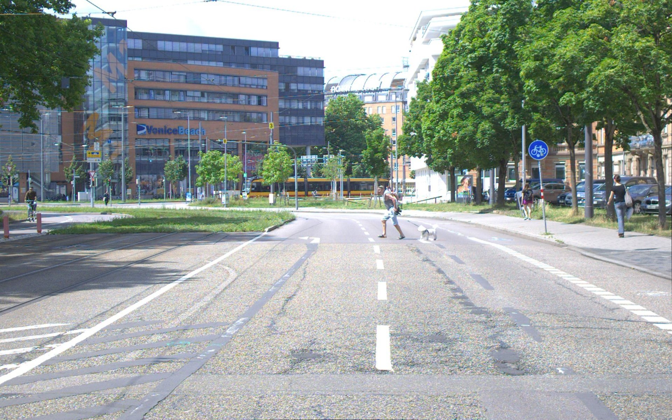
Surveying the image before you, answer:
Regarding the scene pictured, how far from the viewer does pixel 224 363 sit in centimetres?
1087

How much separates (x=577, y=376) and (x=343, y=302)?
6.41 m

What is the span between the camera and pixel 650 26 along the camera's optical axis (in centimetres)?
3507

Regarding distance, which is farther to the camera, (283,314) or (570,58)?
(570,58)

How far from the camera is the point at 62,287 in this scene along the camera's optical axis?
1955 centimetres

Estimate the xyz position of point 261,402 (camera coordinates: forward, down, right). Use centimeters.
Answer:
(889, 145, -54)

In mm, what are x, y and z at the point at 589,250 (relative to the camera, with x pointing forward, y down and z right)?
(30783, 1126, 6566)

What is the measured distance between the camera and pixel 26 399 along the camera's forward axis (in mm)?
8863

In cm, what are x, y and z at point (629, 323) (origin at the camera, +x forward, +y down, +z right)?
(1413, 138, 348)

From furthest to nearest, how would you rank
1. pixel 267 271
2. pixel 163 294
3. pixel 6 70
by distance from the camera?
pixel 6 70, pixel 267 271, pixel 163 294

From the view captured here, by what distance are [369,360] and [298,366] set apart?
33.1 inches

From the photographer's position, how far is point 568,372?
10.4m

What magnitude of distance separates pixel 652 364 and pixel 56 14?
4433cm

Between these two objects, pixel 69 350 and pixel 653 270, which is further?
pixel 653 270

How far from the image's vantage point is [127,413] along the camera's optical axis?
27.2 ft

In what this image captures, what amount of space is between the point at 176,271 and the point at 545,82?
56.2 feet

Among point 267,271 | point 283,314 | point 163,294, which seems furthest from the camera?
point 267,271

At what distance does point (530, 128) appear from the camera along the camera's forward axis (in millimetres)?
62461

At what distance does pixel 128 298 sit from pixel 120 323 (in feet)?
10.6

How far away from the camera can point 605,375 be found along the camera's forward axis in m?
10.3

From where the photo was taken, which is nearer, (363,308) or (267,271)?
(363,308)

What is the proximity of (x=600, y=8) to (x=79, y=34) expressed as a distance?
2618cm

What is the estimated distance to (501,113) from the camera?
62.5 metres
